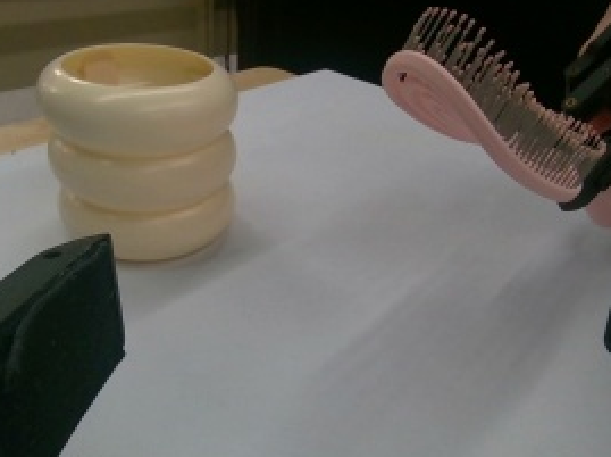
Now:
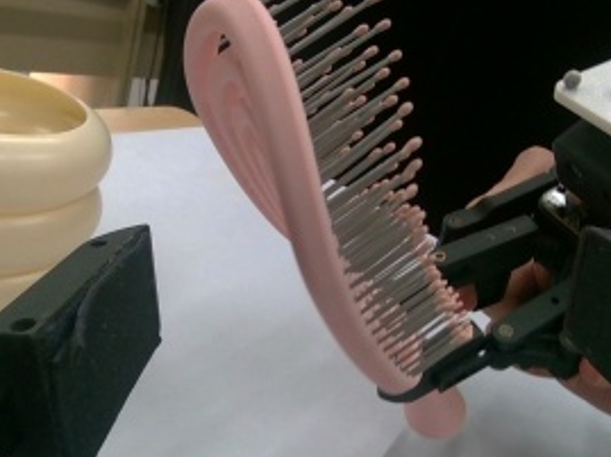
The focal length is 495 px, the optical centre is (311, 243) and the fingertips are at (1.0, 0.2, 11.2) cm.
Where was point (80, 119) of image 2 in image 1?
[207, 71]
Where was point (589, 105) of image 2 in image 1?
out of view
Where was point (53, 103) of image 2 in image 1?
[181, 64]
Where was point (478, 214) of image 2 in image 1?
[590, 57]
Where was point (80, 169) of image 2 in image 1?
[218, 109]
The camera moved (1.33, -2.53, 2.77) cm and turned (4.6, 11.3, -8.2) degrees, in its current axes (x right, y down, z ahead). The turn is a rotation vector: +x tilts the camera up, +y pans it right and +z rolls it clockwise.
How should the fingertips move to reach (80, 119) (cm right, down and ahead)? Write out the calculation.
Same point in image 1: (207, 71)
Lens distortion: small
With the camera's turn undone = (207, 71) rotated by (-4.6, -11.3, 8.2) degrees = (128, 85)
Parallax in x = 128 - 80 = 48 px
Pixels from centre = 128 - 311 = -183 px
Depth = (focal length * move right - pixels from centre * move ahead) / parallax = (495 * 1.33 - (-183) * 2.77) / 48 = (658.35 - (-506.91)) / 48 = 1165.26 / 48 = 24.3 cm
Right of the camera = (x - centre x) * depth / focal length = (80 - 311) * 24.3 / 495 = -11.3 cm
Down from the camera = (y - centre y) * depth / focal length = (119 - 243) * 24.3 / 495 = -6.1 cm
From the fingertips = (right, down, depth) - fingertips = (-11.3, -6.1, 24.3) - (1.0, 0.2, 11.2) = (-12.3, -6.3, 13.1) cm
Between the fingers? no
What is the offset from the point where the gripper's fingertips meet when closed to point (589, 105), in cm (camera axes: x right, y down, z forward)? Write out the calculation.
Same point in image 1: out of view, so can't triangulate
Estimated depth ≈ 16.1 cm
Right of the camera = (x - centre x) * depth / focal length = (589 - 311) * 16.1 / 495 = 9.0 cm
Down from the camera = (y - centre y) * depth / focal length = (105 - 243) * 16.1 / 495 = -4.5 cm
From the fingertips = (right, down, depth) - fingertips = (9.0, -4.5, 16.1) - (1.0, 0.2, 11.2) = (8.0, -4.7, 4.9) cm
Between the fingers? no
